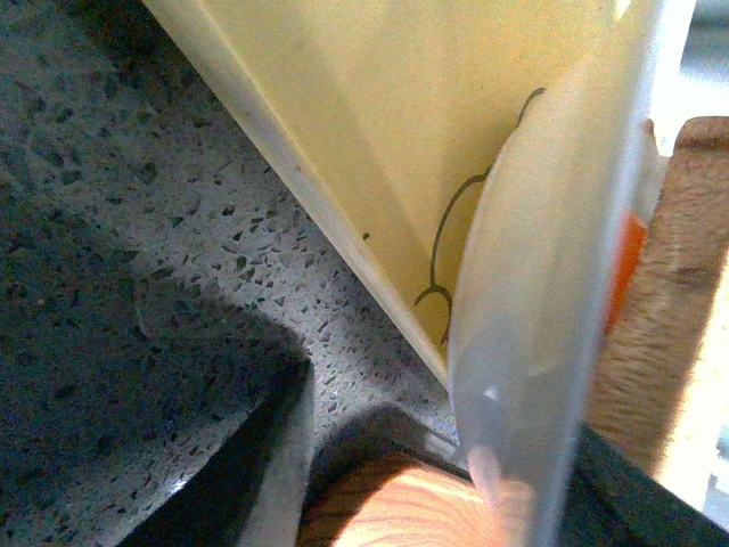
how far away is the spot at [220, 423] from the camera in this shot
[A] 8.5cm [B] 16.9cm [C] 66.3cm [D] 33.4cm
A
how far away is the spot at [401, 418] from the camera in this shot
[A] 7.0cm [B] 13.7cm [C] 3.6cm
B
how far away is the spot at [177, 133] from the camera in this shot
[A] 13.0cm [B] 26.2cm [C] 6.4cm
C
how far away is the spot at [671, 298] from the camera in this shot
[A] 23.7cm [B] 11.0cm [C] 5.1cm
B
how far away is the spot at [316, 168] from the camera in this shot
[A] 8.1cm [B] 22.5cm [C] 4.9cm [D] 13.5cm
A
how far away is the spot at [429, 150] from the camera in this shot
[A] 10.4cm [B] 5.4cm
A
